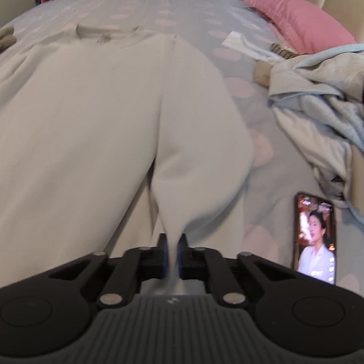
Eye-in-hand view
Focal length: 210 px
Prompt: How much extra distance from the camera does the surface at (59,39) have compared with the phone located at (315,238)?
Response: With the phone located at (315,238) set to zero depth, the surface at (59,39) sits at 15.6 centimetres.

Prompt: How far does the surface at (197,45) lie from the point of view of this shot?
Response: The surface at (197,45) has a depth from the camera of 42.0 centimetres.

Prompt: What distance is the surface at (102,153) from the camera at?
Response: The surface at (102,153) appears at a camera distance of 23.4 centimetres.

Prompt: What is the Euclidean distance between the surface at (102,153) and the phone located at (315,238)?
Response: The vector from the surface at (102,153) to the phone located at (315,238) has a length of 27.6 centimetres.

